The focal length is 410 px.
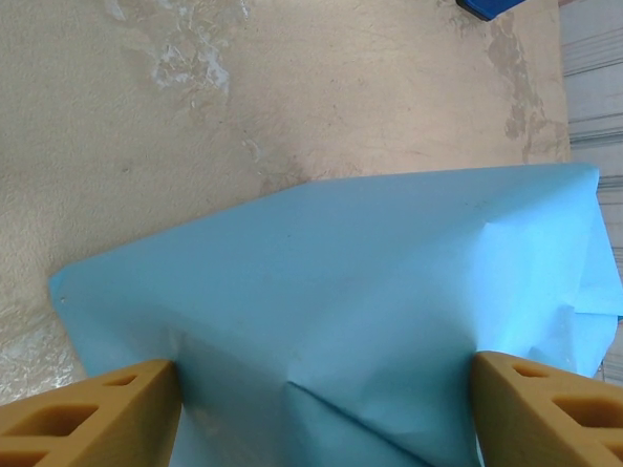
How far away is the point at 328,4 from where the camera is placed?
0.868 feet

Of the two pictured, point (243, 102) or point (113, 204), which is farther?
point (243, 102)

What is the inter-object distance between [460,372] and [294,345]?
4.1cm

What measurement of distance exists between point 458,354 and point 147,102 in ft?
0.56

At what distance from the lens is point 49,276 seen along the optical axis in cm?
16.5

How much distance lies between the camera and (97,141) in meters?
0.17

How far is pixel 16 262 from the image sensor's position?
158 millimetres

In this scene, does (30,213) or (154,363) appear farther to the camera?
(30,213)

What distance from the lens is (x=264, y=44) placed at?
0.761 ft

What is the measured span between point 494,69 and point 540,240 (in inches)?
15.15

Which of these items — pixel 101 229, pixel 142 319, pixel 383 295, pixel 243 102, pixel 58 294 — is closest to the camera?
pixel 383 295

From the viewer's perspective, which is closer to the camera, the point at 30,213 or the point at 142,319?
the point at 142,319

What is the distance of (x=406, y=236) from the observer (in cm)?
10.5

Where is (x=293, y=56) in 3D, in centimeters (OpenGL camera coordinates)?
(-1.1, 10.8, -24.6)

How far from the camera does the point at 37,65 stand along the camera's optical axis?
16.0 cm

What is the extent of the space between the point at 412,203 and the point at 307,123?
0.14 m

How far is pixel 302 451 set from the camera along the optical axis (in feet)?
0.23

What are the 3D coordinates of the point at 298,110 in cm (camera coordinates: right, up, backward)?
(-0.8, 7.5, -25.0)

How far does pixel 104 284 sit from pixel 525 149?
0.49 metres

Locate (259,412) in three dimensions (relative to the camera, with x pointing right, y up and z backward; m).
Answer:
(-0.009, -0.032, -0.073)

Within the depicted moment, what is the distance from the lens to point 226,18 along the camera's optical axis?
21.5 cm

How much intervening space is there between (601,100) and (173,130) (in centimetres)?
67.4

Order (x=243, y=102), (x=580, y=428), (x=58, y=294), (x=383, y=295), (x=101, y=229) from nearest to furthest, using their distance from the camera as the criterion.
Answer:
(x=580, y=428) → (x=383, y=295) → (x=58, y=294) → (x=101, y=229) → (x=243, y=102)
